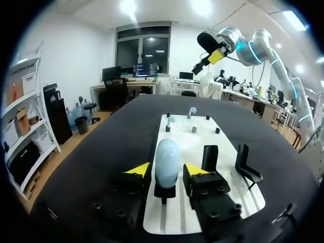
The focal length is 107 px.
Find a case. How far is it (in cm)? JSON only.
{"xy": [166, 161], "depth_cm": 9.3}
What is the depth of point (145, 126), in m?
0.272
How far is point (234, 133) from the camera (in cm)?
24.7
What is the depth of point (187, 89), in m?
2.175
